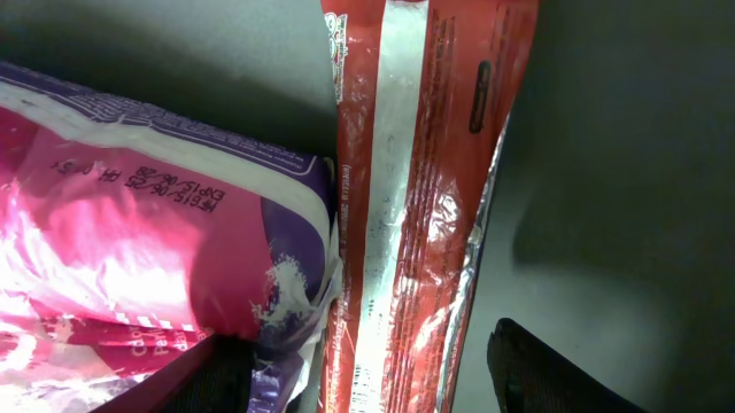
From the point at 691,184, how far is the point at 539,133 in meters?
0.041

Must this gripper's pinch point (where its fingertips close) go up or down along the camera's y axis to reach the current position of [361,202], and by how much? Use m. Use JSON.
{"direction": "up", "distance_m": 0.035}

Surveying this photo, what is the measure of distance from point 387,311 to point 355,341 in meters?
0.013

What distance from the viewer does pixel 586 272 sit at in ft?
0.343

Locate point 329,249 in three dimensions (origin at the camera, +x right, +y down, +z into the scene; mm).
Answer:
(-9, 10, 86)

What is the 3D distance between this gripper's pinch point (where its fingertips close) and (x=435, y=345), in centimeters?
2.0

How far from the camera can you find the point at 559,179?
3.81 inches

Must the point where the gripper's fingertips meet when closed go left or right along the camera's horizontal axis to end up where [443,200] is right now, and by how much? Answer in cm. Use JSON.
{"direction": "right", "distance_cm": 1.8}

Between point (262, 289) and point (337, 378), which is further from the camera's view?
point (337, 378)

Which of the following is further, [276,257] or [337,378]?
[337,378]

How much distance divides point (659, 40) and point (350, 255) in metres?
0.087

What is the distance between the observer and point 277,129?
0.098 metres

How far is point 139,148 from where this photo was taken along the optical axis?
3.24 inches

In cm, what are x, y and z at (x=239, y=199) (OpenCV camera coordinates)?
(-2.8, -0.2, 7.9)

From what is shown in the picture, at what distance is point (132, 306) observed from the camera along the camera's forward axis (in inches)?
3.10

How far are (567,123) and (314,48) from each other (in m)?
0.065

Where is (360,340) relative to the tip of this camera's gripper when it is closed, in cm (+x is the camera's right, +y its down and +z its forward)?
(-0.2, 0.3, 0.7)

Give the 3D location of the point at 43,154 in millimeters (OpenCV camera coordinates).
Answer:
(-70, -11, 79)

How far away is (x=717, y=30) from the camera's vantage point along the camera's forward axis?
8.2 centimetres

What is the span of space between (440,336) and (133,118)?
0.312 ft

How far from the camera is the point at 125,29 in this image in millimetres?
93

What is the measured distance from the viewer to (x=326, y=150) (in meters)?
0.098

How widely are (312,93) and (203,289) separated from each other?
5.3 cm

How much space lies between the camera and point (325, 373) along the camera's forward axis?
0.355 feet

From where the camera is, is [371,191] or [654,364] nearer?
[371,191]
